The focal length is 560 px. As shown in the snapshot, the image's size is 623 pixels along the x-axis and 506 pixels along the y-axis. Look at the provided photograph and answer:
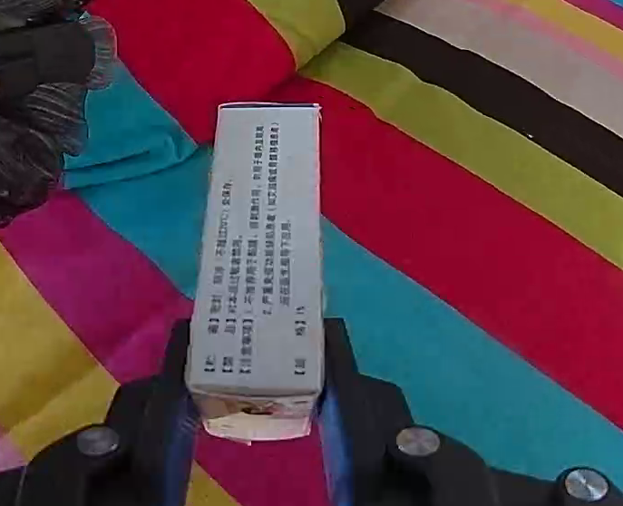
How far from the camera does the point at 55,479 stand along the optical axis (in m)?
0.070

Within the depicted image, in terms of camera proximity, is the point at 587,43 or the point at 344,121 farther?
the point at 587,43

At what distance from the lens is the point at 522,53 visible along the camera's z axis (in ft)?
1.013

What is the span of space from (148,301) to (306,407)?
121 mm

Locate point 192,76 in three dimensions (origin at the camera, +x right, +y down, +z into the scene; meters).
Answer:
(-0.054, -0.080, 0.242)

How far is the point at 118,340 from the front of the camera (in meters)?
0.195

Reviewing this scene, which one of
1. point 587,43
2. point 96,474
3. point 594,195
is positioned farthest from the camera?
point 587,43

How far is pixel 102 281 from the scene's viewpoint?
0.209 meters

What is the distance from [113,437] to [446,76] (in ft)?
0.876

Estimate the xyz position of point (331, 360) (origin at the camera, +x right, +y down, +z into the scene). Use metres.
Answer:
(0.004, 0.021, 0.106)

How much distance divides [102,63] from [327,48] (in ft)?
0.622

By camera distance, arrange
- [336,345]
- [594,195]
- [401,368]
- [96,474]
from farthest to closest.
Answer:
[594,195] → [401,368] → [336,345] → [96,474]

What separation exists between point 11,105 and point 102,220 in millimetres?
117

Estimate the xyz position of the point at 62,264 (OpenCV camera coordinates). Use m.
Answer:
(-0.101, 0.006, 0.213)

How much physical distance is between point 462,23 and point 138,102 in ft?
0.694

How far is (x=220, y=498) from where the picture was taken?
0.542 ft

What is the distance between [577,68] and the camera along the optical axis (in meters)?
0.303

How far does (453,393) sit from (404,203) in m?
0.087

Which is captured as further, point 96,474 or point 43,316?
point 43,316

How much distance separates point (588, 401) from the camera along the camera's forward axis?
18.6 cm

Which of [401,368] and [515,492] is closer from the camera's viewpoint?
[515,492]

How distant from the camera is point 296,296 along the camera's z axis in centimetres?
10.6

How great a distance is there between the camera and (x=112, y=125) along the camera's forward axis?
0.762ft
